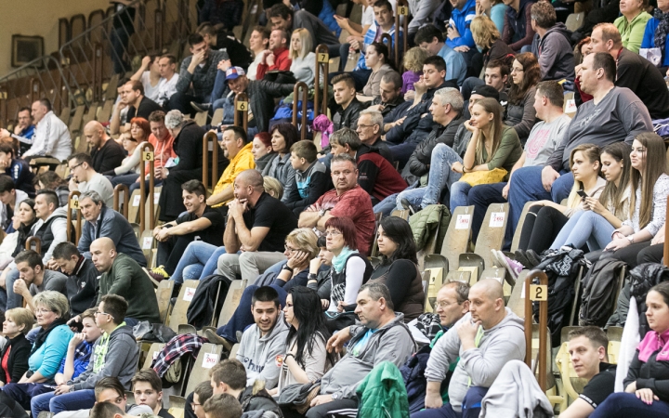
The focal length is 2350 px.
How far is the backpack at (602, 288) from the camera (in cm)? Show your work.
Edge pixels: (608, 257), (591, 325)
Physical span ≈ 33.6 cm
Apparent span = √((608 − 591)² + (325 − 257)²) = 70 px
Depth = focal length × physical span ÷ apparent span = 2350 × 33.6 ÷ 70 = 1128.0 cm
